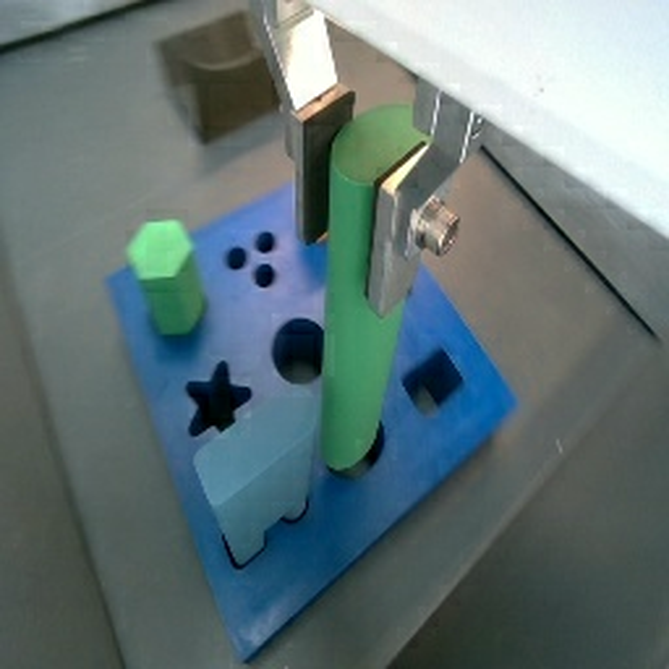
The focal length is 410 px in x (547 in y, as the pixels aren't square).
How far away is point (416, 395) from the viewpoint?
0.349 m

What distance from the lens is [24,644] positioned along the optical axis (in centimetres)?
22.6

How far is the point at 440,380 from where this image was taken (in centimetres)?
33.2

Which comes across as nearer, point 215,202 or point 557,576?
point 557,576

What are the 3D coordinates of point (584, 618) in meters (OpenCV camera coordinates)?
(0.124, 0.102, 0.195)

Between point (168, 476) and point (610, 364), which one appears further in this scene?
point (610, 364)

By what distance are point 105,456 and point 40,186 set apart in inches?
9.45

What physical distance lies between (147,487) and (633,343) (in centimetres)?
44.8

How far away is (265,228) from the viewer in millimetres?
347

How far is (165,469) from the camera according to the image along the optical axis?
0.309 m

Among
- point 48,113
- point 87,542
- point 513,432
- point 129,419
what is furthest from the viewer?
point 48,113

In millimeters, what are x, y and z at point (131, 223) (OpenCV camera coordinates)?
(-192, -84, 400)

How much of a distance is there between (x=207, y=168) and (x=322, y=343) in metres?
0.221

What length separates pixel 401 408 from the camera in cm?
29.0

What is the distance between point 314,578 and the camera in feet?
0.793

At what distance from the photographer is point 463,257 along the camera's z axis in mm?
419

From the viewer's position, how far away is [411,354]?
0.309 metres

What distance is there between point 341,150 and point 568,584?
0.700 ft

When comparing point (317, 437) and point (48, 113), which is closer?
point (317, 437)

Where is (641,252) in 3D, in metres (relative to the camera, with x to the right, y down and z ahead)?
(0.315, -0.064, 0.405)

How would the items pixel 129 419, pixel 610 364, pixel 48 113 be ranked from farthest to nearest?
pixel 48 113
pixel 610 364
pixel 129 419

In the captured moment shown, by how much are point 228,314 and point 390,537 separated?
6.84 inches

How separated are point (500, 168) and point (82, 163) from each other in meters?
0.465
